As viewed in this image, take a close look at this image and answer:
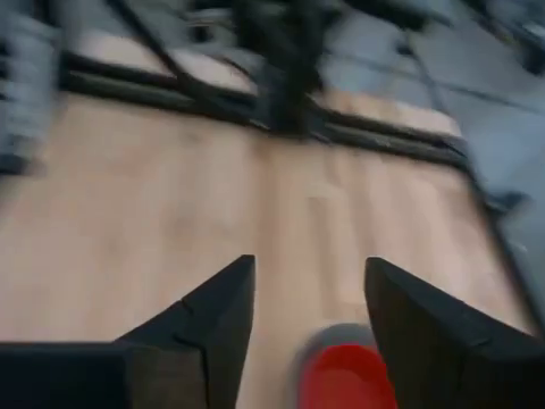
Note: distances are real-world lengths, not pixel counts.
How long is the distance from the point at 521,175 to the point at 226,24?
256.0cm

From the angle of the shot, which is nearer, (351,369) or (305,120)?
(351,369)

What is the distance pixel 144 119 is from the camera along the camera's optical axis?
58.5 cm

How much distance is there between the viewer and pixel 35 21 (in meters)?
0.49

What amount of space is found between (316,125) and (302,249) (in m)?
0.26

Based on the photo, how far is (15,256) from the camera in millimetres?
408

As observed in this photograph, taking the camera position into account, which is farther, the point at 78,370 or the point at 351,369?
the point at 351,369

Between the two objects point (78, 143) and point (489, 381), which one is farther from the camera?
point (78, 143)

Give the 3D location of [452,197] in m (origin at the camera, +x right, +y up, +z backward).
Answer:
(0.324, 0.013, -0.652)

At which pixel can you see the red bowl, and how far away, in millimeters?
[345,375], 366 millimeters

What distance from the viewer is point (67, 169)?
49.4cm

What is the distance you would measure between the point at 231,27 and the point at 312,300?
32.2 cm

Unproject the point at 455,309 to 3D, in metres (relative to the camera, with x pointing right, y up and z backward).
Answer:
(0.037, -0.021, -0.072)

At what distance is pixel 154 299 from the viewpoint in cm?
41.4

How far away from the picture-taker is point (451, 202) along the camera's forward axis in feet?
2.10

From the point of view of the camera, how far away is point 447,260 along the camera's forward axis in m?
0.56

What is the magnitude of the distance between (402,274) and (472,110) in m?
3.04

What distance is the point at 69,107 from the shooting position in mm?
564
